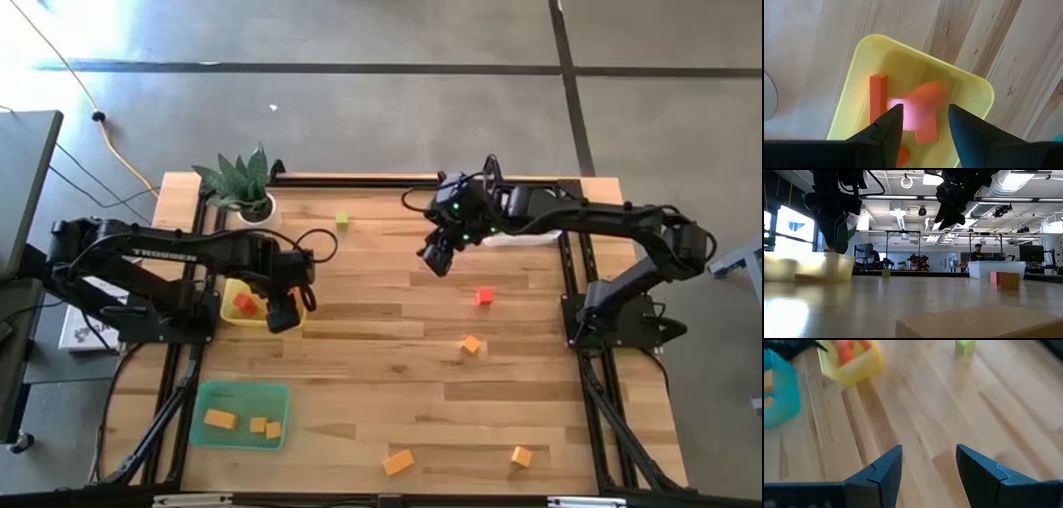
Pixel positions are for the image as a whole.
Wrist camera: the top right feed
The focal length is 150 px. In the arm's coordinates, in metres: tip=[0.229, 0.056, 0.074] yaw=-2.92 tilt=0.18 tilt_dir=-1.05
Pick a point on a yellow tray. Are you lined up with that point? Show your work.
Yellow tray: pixel (976, 89)
Spot straight below the gripper: (926, 89)
Gap right in the image ≈ 0.066 m
Gap up in the image ≈ 0.000 m
Image right, in the arm's axes = (cos(yaw), sin(yaw)) = (cos(-2.92), sin(-2.92)) = (-0.976, -0.220)
Image up, in the arm's axes = (-sin(yaw), cos(yaw)) = (0.220, -0.976)
Move = gap right × image right + gap up × image up = 0.066 × (-0.976, -0.220) + 0.000 × (0.220, -0.976) = (-0.064, -0.015) m
Goal = tip + move = (0.229, 0.056) + (-0.064, -0.015) = (0.165, 0.041) m
Length of the move = √((-0.064)² + (-0.015)²) = 0.066 m
Lined up (within 0.02 m)? 0.066 ≥ 0.02, so no
